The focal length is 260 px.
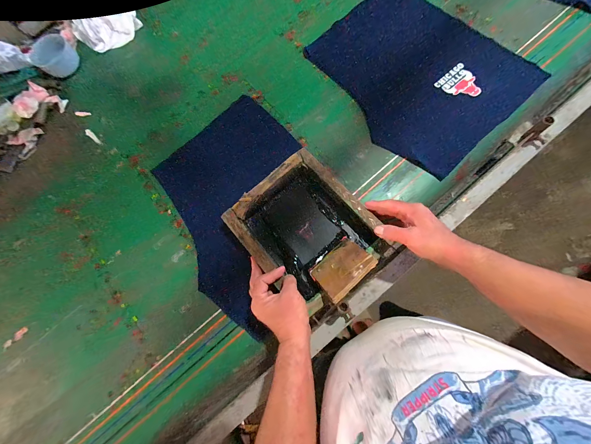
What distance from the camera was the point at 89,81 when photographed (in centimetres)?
73.0

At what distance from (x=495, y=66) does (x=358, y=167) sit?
0.37 metres

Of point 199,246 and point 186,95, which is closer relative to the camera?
point 199,246

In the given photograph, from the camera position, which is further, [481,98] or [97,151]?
[97,151]

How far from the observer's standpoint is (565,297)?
32.6cm

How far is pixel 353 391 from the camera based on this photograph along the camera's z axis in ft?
1.08

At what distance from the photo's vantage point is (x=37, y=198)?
708 mm

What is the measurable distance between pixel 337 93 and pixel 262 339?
58.8cm

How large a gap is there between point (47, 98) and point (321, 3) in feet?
2.63

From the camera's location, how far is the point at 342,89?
2.060 ft

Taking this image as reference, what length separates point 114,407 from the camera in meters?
0.51

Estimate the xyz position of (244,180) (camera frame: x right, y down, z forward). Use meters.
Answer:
(-0.124, -0.102, 0.631)

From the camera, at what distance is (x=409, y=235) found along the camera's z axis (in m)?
0.40

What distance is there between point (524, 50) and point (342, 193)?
53.1 centimetres

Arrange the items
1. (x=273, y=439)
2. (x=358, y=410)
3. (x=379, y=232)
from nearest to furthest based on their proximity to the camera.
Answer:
(x=358, y=410), (x=273, y=439), (x=379, y=232)

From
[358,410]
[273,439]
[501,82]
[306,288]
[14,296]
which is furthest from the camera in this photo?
[14,296]

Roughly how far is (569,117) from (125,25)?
1.15 meters

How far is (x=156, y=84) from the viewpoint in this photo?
707 millimetres

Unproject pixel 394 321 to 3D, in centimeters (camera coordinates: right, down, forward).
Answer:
(16.3, 16.3, 42.5)

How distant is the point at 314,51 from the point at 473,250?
1.956 feet

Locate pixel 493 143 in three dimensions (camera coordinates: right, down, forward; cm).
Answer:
(43.9, -17.4, 57.3)

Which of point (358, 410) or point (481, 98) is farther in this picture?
point (481, 98)

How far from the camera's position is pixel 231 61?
0.69 meters
